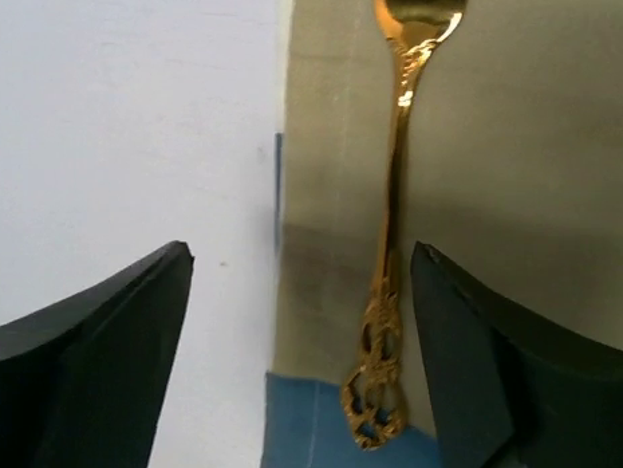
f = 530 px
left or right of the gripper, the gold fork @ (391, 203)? Easy: right.
